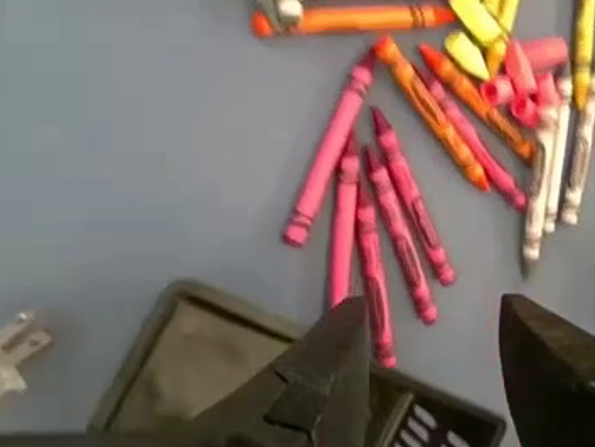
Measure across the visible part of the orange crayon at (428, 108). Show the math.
Physical size ≈ 8.8 cm
Edge pixels: (379, 40), (487, 189)
Apparent size = √((487 − 379)² + (189 − 40)²) = 184 px
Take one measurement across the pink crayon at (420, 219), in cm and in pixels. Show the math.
Physical size ≈ 9.1 cm
Edge pixels: (371, 106), (448, 283)
Apparent size = √((448 − 371)² + (283 − 106)²) = 193 px
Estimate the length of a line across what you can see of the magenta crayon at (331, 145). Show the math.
Physical size ≈ 8.8 cm
Edge pixels: (292, 243), (371, 49)
Apparent size = √((371 − 292)² + (243 − 49)²) = 209 px
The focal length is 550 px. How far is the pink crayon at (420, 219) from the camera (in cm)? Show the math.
Depth = focal length × physical size / apparent size = 550 × 9.1 / 193 = 25.9 cm
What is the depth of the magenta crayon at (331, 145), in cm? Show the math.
Depth = focal length × physical size / apparent size = 550 × 8.8 / 209 = 23.2 cm
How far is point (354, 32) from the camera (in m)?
0.232
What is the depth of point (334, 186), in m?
0.240
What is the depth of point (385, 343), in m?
0.258
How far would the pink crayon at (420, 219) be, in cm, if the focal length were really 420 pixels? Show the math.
Depth = focal length × physical size / apparent size = 420 × 9.1 / 193 = 19.8 cm
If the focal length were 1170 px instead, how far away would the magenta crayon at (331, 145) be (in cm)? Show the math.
Depth = focal length × physical size / apparent size = 1170 × 8.8 / 209 = 49.3 cm
